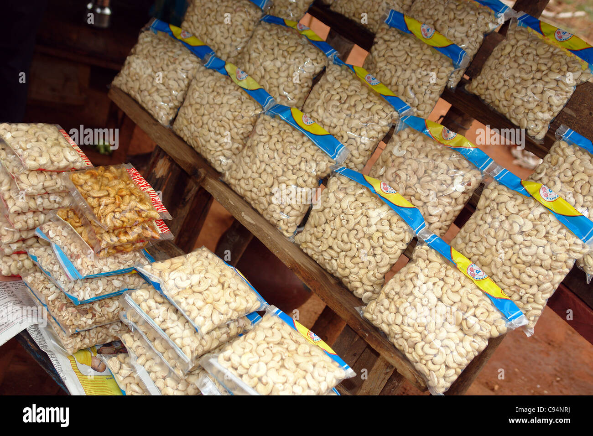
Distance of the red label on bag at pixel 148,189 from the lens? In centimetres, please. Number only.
110.4
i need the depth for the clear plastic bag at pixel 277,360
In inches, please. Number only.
35.3
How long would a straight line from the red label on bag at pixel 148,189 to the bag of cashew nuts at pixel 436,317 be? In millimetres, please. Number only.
486
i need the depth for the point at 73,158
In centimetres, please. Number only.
108.7
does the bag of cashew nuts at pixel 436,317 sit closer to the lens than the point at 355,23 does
yep
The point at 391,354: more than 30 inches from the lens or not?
yep
